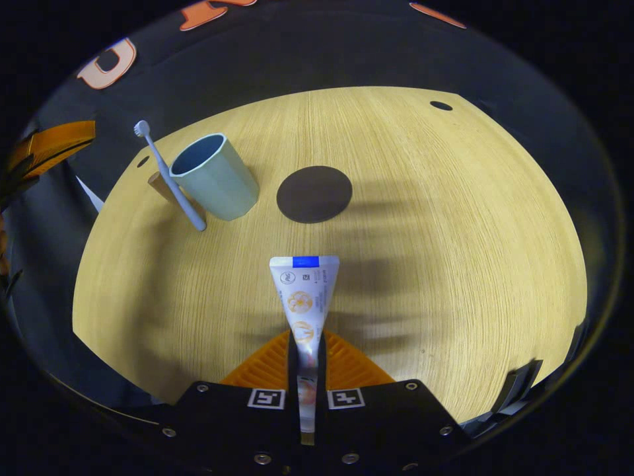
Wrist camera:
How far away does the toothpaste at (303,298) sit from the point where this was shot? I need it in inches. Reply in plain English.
About 4.4 inches from the camera.

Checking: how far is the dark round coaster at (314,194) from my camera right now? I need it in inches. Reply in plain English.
9.8 inches, roughly.

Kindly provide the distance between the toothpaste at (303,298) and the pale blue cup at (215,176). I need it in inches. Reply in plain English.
I'd say 6.4 inches.

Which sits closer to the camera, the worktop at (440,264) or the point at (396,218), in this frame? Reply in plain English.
The worktop at (440,264) is closest.

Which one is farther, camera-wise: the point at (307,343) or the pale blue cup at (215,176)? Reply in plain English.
The pale blue cup at (215,176) is the more distant one.

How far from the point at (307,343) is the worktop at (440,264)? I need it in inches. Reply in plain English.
My estimate is 5.8 inches.

